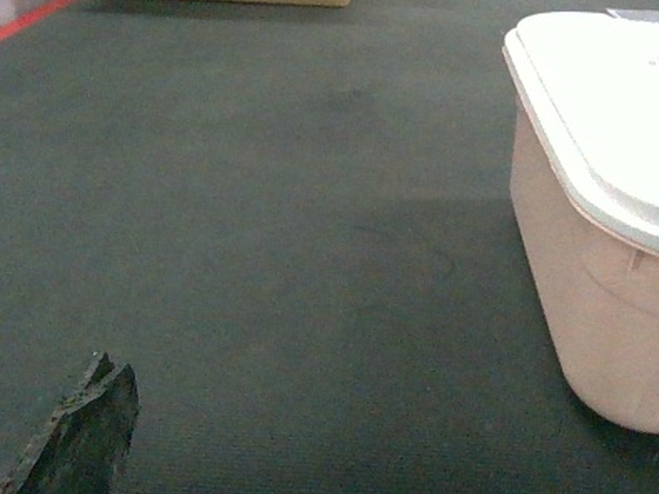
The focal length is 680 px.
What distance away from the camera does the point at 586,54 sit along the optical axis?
0.45 meters

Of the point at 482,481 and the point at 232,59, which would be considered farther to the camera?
the point at 232,59

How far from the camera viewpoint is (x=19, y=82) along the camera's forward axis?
860mm

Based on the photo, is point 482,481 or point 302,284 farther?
point 302,284

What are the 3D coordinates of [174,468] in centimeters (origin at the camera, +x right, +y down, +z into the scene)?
(-8.3, 11.9, 36.6)

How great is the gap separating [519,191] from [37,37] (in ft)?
2.73

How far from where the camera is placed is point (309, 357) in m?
0.43

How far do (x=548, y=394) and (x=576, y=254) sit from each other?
0.315ft

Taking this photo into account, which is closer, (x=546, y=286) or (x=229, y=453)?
(x=229, y=453)

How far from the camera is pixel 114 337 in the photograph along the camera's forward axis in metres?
0.44

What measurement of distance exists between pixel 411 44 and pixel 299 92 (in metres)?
0.28

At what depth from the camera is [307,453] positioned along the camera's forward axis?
1.217 ft

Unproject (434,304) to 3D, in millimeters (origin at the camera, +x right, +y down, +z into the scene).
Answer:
(74, 40, 469)

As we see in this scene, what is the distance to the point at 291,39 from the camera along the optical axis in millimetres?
1036

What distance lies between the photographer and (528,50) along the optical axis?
0.46 metres

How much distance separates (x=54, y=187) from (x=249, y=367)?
12.26 inches

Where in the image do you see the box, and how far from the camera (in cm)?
[653,297], 29.6 cm

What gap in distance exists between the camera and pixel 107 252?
1.732ft
